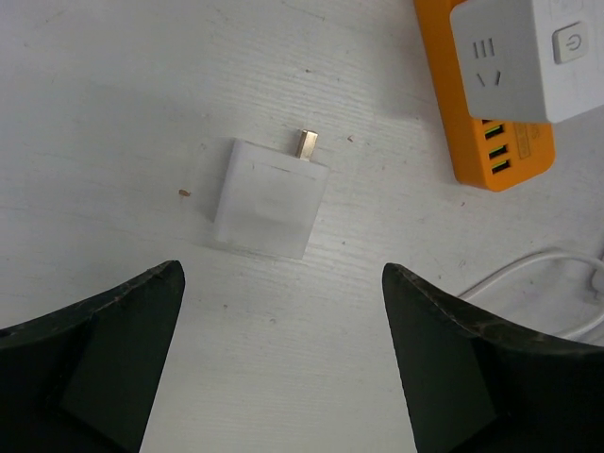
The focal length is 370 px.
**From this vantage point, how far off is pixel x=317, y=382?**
Close to 28.1 cm.

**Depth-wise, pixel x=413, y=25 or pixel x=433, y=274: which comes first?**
It's pixel x=413, y=25.

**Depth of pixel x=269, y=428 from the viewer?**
It's about 28.6 cm away.

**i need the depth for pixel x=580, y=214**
About 27.7 cm.

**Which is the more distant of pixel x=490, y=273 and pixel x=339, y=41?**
Looks like pixel x=490, y=273.

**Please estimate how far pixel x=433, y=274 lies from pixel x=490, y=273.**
Somewhere around 4.7 cm.

